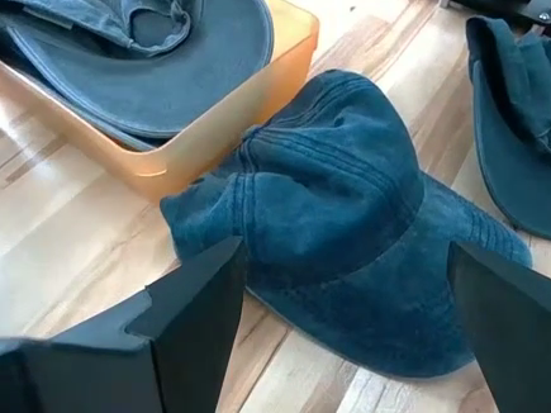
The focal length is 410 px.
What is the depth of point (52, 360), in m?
0.038
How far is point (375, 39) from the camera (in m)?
0.446
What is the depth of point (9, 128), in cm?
32.7
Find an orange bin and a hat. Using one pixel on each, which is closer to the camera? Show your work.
Orange bin: at (157, 171), depth ≈ 25.3 cm
Hat: at (346, 221), depth ≈ 22.5 cm
Compare the depths: 22.5 < 25.3
Closer: hat
